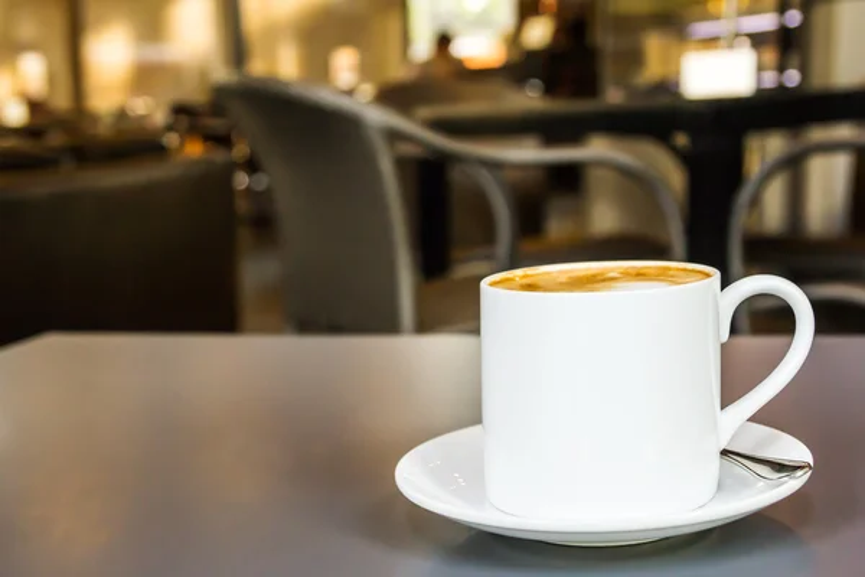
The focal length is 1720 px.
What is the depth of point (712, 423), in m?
0.58
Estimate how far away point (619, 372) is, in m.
0.56
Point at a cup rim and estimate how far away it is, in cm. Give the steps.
Location: (601, 266)
Edges: (480, 283), (720, 274)
Apparent size = sqrt((720 - 480)^2 + (283 - 274)^2) = 240 px
True size: about 8.2 cm
Depth = focal length * true size / apparent size = 1720 * 8.2 / 240 = 58.8 cm
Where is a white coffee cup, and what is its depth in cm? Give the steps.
Location: (616, 391)
Edges: (486, 443), (812, 319)
Apparent size = sqrt((812 - 486)^2 + (443 - 319)^2) = 349 px
True size: about 11.4 cm
Depth = focal length * true size / apparent size = 1720 * 11.4 / 349 = 56.2 cm
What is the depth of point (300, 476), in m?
0.65
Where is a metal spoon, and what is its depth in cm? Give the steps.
Location: (767, 465)
Edges: (721, 456), (809, 472)
Apparent size = sqrt((809 - 721)^2 + (472 - 456)^2) = 89 px
True size: about 3.1 cm
Depth = focal length * true size / apparent size = 1720 * 3.1 / 89 = 59.9 cm
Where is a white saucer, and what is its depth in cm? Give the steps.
Location: (469, 504)
Edges: (402, 492), (803, 483)
Apparent size = sqrt((803 - 402)^2 + (492 - 483)^2) = 401 px
True size: about 13.6 cm
Depth = focal length * true size / apparent size = 1720 * 13.6 / 401 = 58.3 cm
